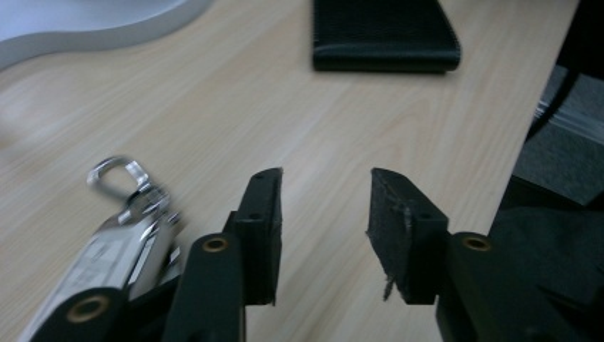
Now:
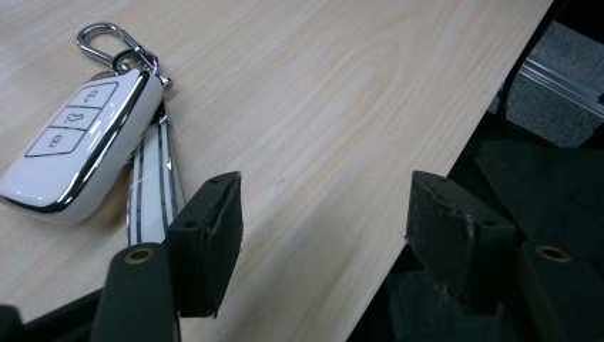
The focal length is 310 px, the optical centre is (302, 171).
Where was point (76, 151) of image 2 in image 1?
hidden
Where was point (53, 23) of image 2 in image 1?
[73, 158]
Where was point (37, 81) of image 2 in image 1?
[56, 221]
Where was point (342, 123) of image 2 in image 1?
[350, 243]
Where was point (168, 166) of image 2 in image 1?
hidden
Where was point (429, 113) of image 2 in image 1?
hidden
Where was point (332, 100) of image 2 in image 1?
[338, 218]
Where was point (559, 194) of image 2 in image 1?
[584, 271]
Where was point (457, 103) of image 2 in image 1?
[464, 209]
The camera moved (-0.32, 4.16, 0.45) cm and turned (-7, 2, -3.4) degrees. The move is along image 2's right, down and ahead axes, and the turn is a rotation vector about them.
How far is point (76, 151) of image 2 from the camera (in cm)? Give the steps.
In image 1: hidden, so can't triangulate
Depth by eye ≈ 11.1 cm
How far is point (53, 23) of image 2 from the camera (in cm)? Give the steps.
In image 1: (73, 158)
Lens distortion: small
With the camera's turn undone = (73, 158) rotated by (7, -2, 3.4) degrees = (54, 104)
Disparity in y = 104 − 23 = 81 px
Pixels from centre = 104 − 171 = -67 px
Depth = (focal length × move down − pixels from centre × move ahead) / disparity = (310 × 4.16 − (-67) × 0.45) / 81 = (1289.6 − (-30.15)) / 81 = 1319.75 / 81 = 16.3 cm
